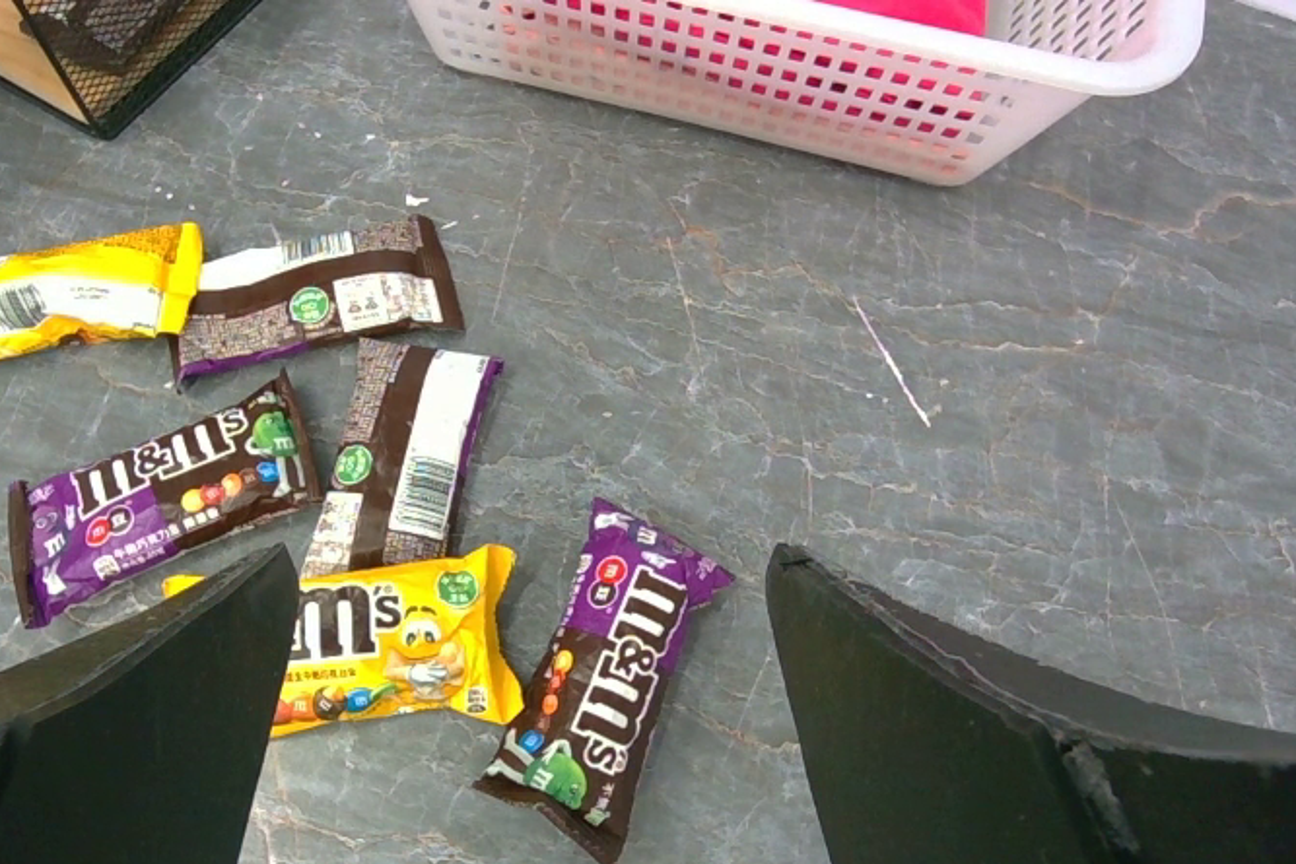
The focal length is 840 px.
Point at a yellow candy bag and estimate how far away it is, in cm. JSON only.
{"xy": [103, 290], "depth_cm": 34.1}
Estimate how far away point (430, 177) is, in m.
0.406
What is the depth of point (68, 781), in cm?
7.7
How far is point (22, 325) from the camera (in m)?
0.347
